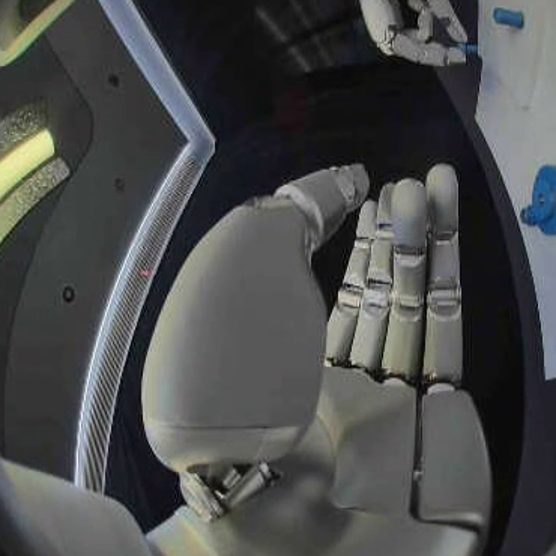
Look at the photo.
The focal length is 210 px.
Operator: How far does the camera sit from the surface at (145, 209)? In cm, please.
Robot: 137.1 cm
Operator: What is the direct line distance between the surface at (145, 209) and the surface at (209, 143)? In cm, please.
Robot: 70.0 cm
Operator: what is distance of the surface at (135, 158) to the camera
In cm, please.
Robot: 127.2 cm
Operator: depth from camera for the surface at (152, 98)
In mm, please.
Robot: 1252 mm
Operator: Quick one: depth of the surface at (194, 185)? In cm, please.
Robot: 151.5 cm
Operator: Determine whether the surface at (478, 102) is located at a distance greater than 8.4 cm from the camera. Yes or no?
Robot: yes
